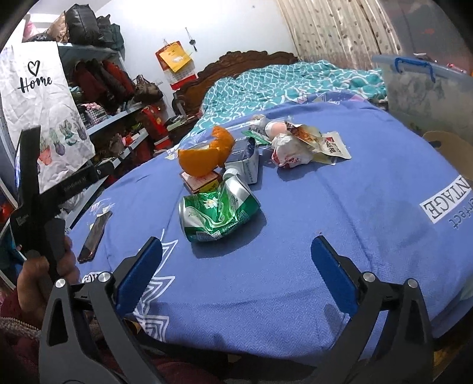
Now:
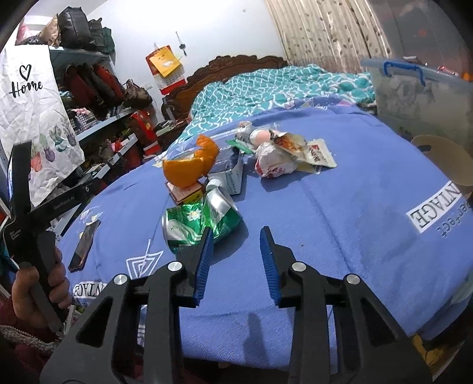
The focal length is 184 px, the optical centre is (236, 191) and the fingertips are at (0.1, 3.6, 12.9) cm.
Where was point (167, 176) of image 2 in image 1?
[183, 165]
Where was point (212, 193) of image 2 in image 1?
[231, 181]
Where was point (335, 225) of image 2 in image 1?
[352, 214]
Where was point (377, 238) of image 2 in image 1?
[393, 228]
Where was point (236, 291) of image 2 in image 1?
[254, 279]
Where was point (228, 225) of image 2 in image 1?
[246, 212]
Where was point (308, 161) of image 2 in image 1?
[324, 152]
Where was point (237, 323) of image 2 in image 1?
[256, 311]
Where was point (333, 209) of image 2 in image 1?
[349, 199]
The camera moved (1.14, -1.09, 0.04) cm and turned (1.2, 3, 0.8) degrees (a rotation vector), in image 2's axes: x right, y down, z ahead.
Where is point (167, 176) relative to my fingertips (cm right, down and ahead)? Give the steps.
Match in image 1: (183, 165)
Lens distortion: small
Without the rotation = (183, 165) rotated by (-1.2, -3, -0.8) degrees = (172, 169)
Parallax in y = 169 − 176 = -7 px, too small to triangulate
Depth by eye ≈ 32.3 cm
Right of the camera ≈ -12.7 cm
Down from the camera ≈ -2.7 cm
Offset = (right, down, depth) − fingertips = (-12.7, -2.7, 32.3) − (0.1, 3.6, 12.9) = (-12.8, -6.3, 19.4) cm
Between the fingers? no
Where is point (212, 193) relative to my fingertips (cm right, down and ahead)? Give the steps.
Match in image 1: (231, 181)
Lens distortion: small
Without the rotation = (231, 181) rotated by (-1.2, -3, -0.8) degrees = (221, 185)
Parallax in x = 221 − 212 = 9 px, too small to triangulate
Depth by eye ≈ 23.3 cm
Right of the camera ≈ -3.0 cm
Down from the camera ≈ 0.4 cm
Offset = (right, down, depth) − fingertips = (-3.0, 0.4, 23.3) − (0.1, 3.6, 12.9) = (-3.1, -3.2, 10.4) cm
Between the fingers? no
